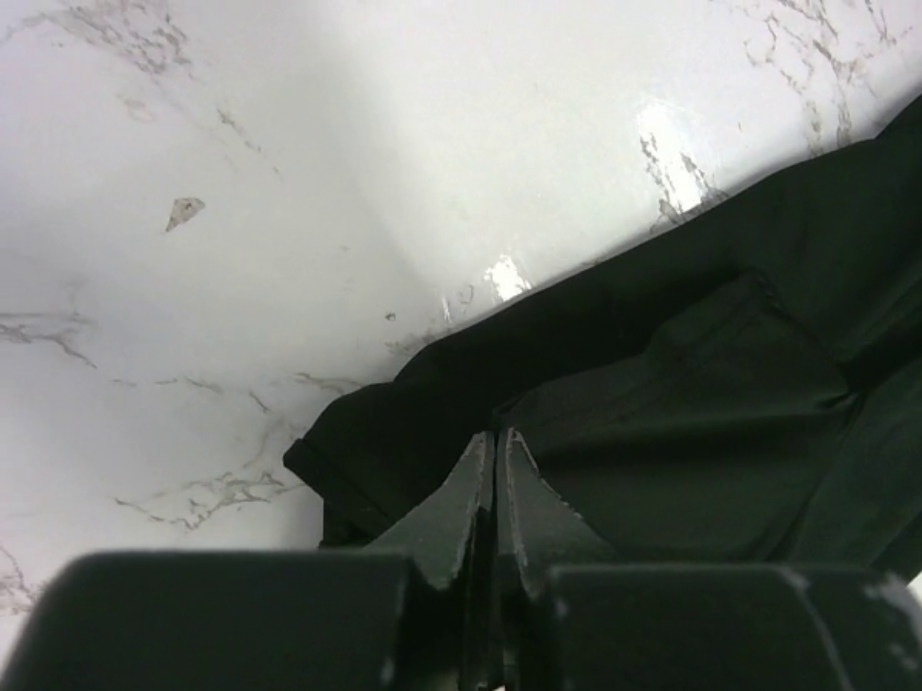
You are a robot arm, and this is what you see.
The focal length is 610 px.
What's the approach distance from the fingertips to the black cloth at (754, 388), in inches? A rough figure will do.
around 3 in
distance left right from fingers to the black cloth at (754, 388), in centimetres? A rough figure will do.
right 10 cm
